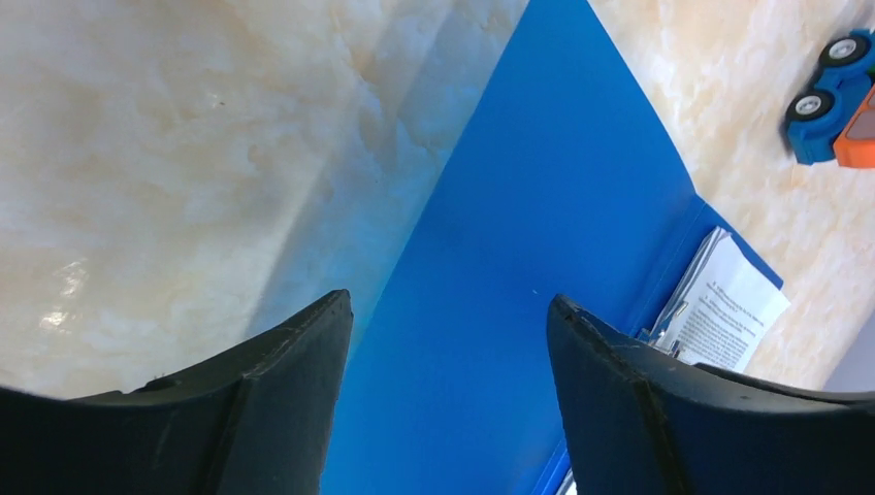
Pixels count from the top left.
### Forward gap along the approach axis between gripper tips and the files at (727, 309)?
The approach depth from the fingertips to the files at (727, 309) is about 141 mm.

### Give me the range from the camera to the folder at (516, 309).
The distance between the camera and the folder at (516, 309) comes out to 260 mm.

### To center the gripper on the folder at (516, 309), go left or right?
Relative to my fingers, the folder at (516, 309) is on my right.

